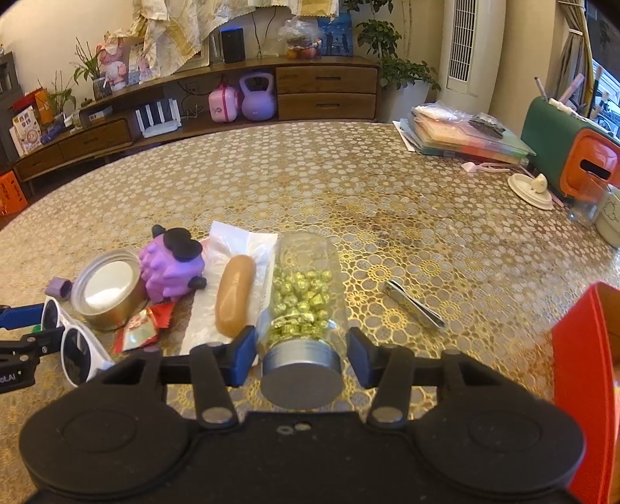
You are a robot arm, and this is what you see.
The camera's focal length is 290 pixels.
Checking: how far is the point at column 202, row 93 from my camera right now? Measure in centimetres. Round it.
144 centimeters
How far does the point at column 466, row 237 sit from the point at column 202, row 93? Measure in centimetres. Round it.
173 centimeters
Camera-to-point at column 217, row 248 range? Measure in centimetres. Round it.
24 centimeters
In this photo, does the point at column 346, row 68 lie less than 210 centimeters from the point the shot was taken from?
yes
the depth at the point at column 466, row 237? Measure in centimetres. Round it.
27 centimeters
